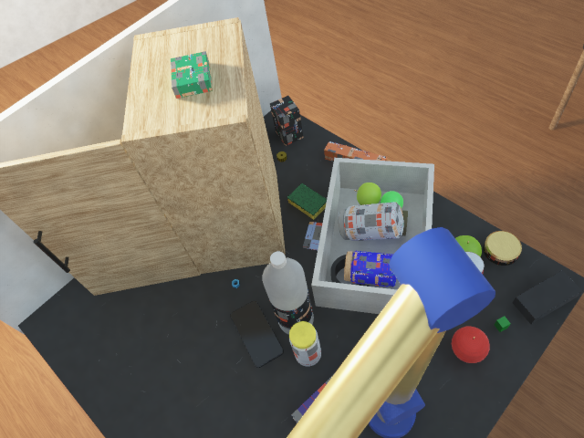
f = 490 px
Input: How much further from the camera does point (429, 38) appear to be than point (218, 149)? (in mm)
Output: about 1778 mm
Input: Camera-to-jar @ (305, 343) range? (in mm)
Output: about 1037 mm
Input: How far does point (231, 391) lie from the point of view of this shot? (in mm)
Output: about 1136 mm
Input: For this photo, is point (550, 308) or the box @ (191, 75) closer to the camera?
Output: the box @ (191, 75)
